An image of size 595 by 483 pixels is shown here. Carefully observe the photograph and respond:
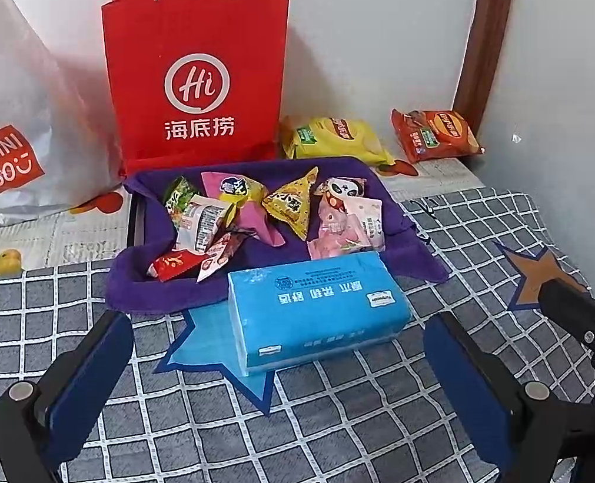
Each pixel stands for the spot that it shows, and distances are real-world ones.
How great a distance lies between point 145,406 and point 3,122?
13.85 inches

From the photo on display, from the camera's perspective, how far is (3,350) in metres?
0.274

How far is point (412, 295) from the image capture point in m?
0.406

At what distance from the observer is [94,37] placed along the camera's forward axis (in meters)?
0.419

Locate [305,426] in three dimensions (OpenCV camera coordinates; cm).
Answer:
(0.9, 16.1, 28.6)

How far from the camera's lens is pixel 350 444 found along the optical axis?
0.894 ft

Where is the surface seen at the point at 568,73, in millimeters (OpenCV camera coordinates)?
(498, -286, 463)

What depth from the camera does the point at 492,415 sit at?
6.9 centimetres

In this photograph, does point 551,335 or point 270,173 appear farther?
point 270,173

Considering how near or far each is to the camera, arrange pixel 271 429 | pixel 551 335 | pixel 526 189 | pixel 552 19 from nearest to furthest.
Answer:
pixel 271 429 < pixel 551 335 < pixel 552 19 < pixel 526 189

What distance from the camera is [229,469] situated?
0.248 metres

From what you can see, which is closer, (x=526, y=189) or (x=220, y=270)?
(x=220, y=270)

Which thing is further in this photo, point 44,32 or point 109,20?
point 44,32

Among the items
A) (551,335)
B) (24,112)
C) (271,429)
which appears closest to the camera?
(271,429)

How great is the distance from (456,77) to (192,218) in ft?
2.157

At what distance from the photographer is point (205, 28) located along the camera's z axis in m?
0.365

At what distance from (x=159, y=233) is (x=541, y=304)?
398 millimetres

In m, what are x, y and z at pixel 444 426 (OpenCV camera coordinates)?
(0.137, 0.173, 0.285)

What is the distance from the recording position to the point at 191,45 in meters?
0.375

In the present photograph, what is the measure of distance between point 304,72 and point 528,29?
469 mm

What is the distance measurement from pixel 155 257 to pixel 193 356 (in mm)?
127

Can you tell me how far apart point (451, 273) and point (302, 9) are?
46.5 centimetres

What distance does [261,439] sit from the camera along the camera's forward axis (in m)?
0.273
